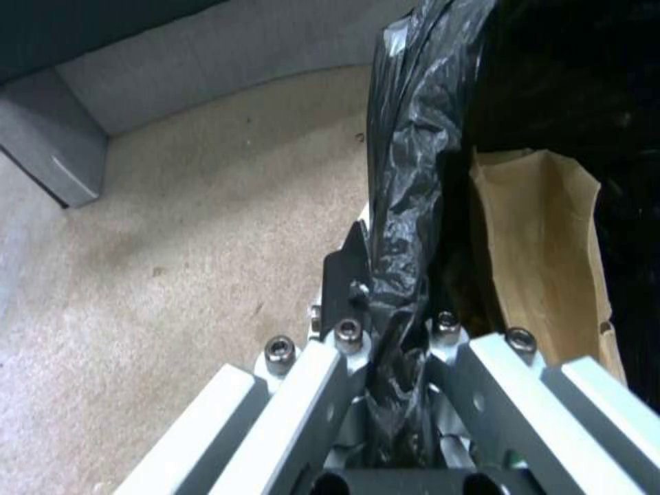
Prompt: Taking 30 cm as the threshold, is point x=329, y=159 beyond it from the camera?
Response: Yes.

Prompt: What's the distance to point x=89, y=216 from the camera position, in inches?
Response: 22.3 in.

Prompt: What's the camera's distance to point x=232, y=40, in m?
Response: 0.565 m.

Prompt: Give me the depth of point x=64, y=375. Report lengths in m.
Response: 0.461 m.

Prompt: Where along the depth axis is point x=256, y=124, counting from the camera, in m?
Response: 0.594 m.

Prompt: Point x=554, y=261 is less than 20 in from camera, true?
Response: Yes.

